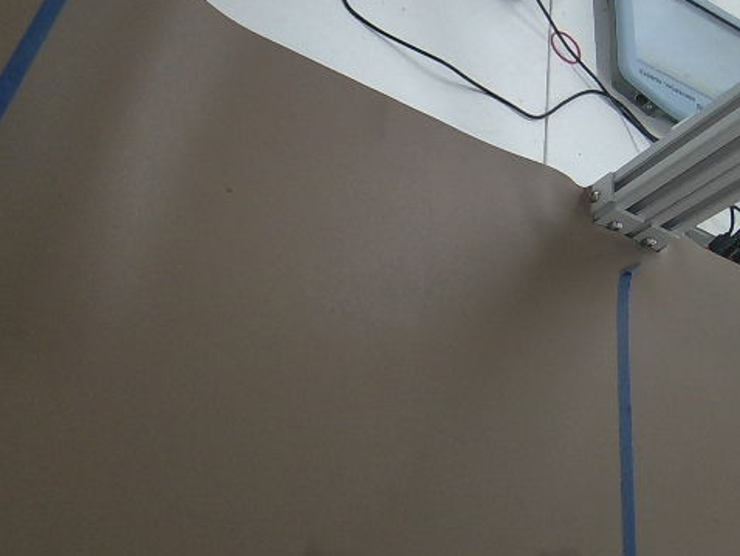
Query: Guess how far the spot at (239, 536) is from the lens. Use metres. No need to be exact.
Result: About 0.32 metres
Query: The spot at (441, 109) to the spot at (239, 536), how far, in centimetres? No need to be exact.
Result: About 44 centimetres
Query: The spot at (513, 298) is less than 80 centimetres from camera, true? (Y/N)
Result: Y
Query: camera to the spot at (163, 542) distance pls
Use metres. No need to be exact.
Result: About 0.31 metres
